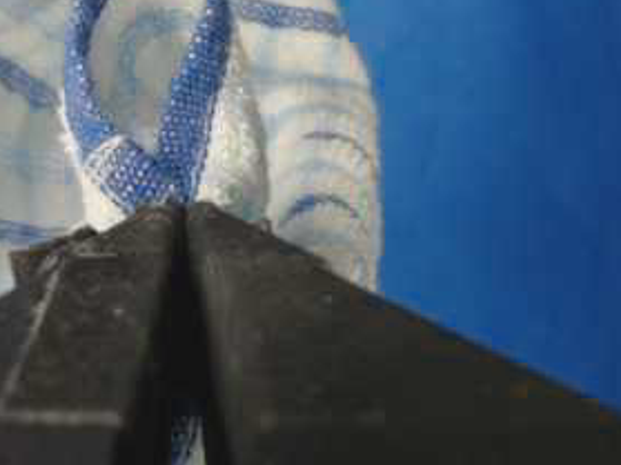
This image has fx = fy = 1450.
Relative to the camera, pixel (477, 12) sits at a depth of 65.4 centimeters.
Pixel (484, 176) lies at roughly 62.8 centimeters from the camera.
In this image, the depth of pixel (599, 70) is roughly 66.2 centimeters.
The straight-line distance between pixel (477, 12) and pixel (579, 337) is 15.1 centimeters.
Taking depth into account, pixel (450, 276) and pixel (479, 281) are 1.3 centimeters apart.
